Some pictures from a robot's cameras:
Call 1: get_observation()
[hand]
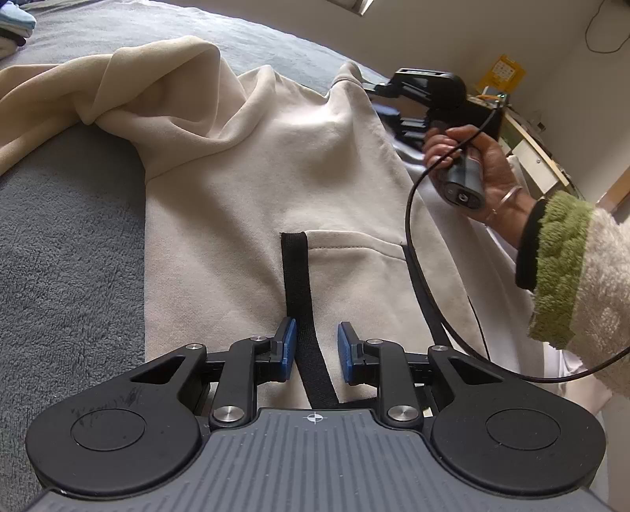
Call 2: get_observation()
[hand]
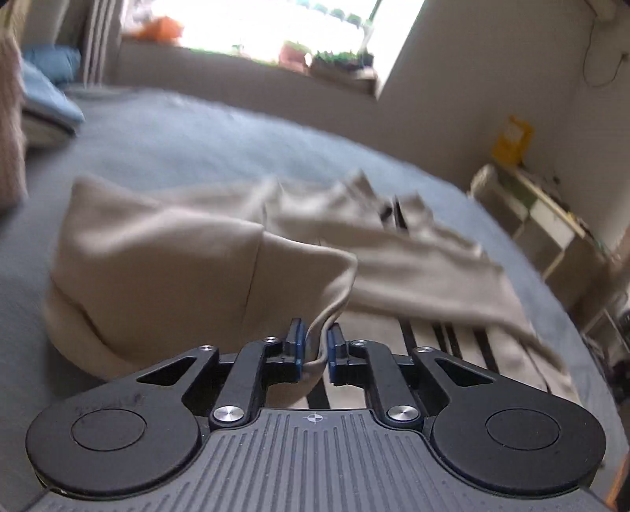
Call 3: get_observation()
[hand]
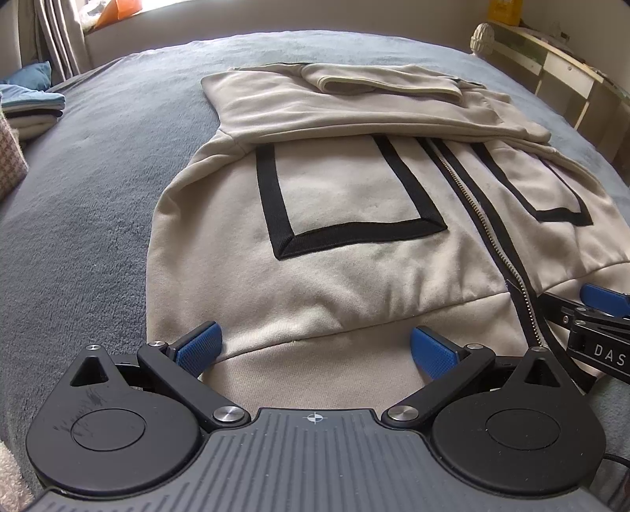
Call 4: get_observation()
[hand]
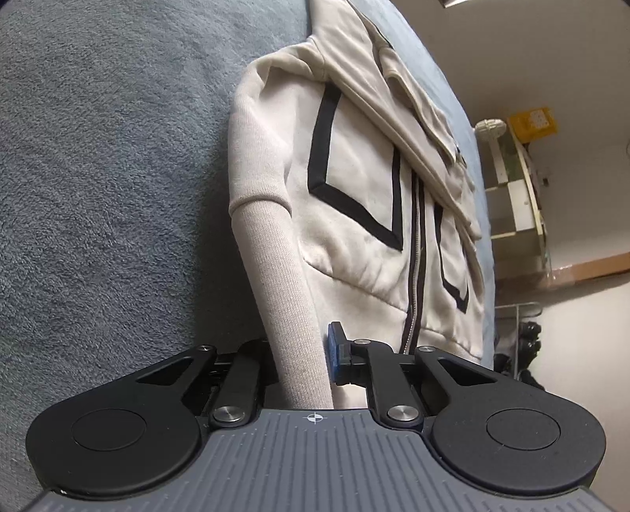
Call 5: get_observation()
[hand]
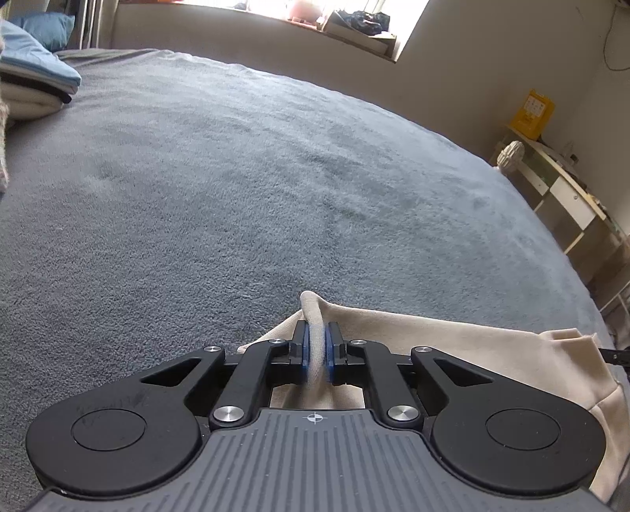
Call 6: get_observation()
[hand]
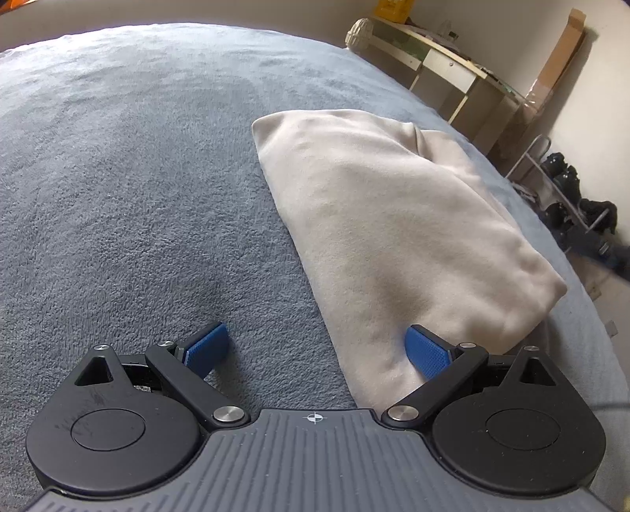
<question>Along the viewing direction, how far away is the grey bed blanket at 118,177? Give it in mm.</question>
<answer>Measured from the camera, the grey bed blanket at 118,177 is 168 millimetres away.</answer>
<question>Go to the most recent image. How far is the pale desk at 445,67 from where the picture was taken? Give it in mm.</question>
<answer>Along the camera's viewing axis, the pale desk at 445,67 is 937 millimetres out.</answer>
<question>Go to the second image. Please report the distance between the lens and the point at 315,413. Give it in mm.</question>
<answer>Seen from the camera, the point at 315,413 lies at a depth of 63 millimetres.</answer>
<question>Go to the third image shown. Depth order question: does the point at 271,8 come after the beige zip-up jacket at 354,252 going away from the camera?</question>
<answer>Yes</answer>
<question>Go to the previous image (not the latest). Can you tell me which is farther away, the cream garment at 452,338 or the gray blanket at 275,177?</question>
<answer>Comparing the cream garment at 452,338 with the gray blanket at 275,177, the object at greater depth is the gray blanket.</answer>
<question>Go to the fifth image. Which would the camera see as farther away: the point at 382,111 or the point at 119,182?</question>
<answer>Of the two, the point at 382,111 and the point at 119,182, the farther is the point at 382,111.</answer>
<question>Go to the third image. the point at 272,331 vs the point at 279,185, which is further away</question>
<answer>Checking the point at 272,331 against the point at 279,185, the farther from the camera turns out to be the point at 279,185.</answer>
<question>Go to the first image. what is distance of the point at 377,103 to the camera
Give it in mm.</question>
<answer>The depth of the point at 377,103 is 327 millimetres.</answer>
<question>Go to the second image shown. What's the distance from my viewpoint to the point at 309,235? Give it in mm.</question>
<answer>The point at 309,235 is at a depth of 334 millimetres.</answer>
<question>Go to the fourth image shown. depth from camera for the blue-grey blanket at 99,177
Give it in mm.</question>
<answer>Relative to the camera, the blue-grey blanket at 99,177 sits at a depth of 98 millimetres.</answer>
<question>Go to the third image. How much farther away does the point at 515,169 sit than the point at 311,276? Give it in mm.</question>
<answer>Subtracting the depth of the point at 311,276 from that of the point at 515,169 gives 84 millimetres.</answer>
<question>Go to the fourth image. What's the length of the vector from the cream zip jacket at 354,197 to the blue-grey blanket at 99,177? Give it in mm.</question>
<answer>A straight line from the cream zip jacket at 354,197 to the blue-grey blanket at 99,177 would be 174 millimetres long.</answer>
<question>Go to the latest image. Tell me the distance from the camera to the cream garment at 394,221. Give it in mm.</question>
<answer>As far as I can tell, the cream garment at 394,221 is 171 millimetres from the camera.</answer>
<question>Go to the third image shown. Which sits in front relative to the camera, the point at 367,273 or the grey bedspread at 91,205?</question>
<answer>Comparing how far the point at 367,273 and the grey bedspread at 91,205 are from the camera, the nearer is the point at 367,273.</answer>
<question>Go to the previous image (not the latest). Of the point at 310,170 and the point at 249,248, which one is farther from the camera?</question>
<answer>Measured from the camera, the farther of the point at 249,248 and the point at 310,170 is the point at 310,170.</answer>
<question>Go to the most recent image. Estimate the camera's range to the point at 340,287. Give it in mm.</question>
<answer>The distance from the camera to the point at 340,287 is 151 millimetres.</answer>
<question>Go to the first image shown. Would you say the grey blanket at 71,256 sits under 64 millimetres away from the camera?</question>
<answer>No</answer>
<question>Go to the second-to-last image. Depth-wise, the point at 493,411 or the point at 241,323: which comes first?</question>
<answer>Comparing how far the point at 493,411 and the point at 241,323 are from the camera, the nearer is the point at 493,411.</answer>
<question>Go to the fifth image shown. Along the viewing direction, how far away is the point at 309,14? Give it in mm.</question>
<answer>The camera is separated from the point at 309,14 by 1191 millimetres.</answer>
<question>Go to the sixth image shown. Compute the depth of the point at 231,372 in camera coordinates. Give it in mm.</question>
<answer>The camera sees the point at 231,372 at a depth of 126 millimetres.</answer>
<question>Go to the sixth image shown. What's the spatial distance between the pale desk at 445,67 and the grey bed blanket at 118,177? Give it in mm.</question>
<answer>The grey bed blanket at 118,177 lies at a distance from the pale desk at 445,67 of about 1260 millimetres.</answer>
